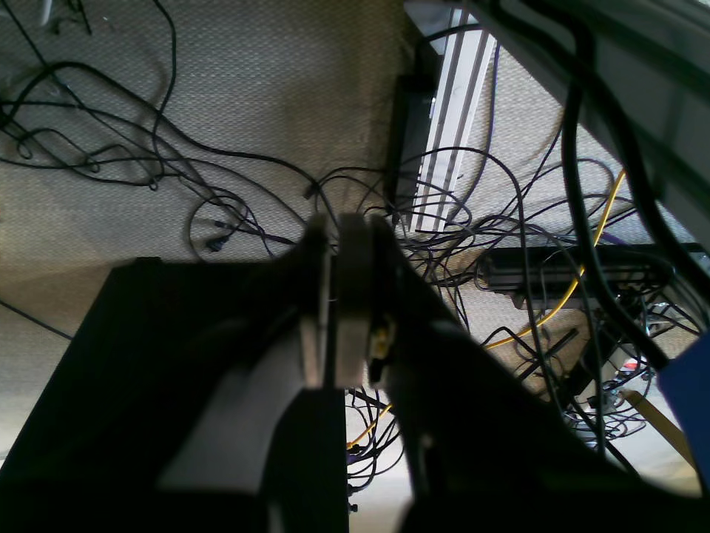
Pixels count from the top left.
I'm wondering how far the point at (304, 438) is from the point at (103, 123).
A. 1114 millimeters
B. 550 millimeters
B.

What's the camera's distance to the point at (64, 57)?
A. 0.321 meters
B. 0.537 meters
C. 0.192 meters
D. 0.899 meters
B.

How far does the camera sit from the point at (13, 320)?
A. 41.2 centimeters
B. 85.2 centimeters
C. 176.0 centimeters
B.

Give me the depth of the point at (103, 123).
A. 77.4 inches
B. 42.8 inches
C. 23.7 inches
C.

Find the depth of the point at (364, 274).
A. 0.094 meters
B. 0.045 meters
A.

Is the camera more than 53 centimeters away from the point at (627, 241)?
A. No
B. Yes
B.

